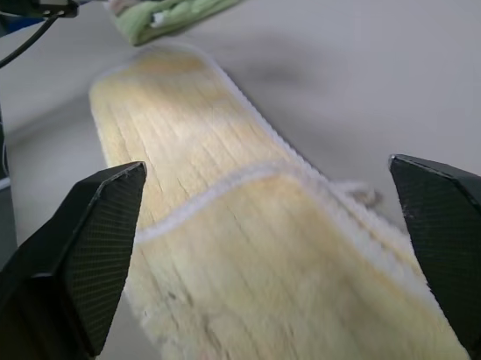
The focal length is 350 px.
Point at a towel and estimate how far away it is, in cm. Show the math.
Location: (224, 220)
Opposite edges: (127, 297), (349, 182)
Apparent span = sqrt((349 - 127)^2 + (297 - 182)^2) = 250 px
Real span: about 14.1 cm
Distance = focal length * real span / apparent span = 350 * 14.1 / 250 = 19.7 cm
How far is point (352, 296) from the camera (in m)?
0.15
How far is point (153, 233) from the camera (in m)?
0.20
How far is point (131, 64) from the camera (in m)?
0.35
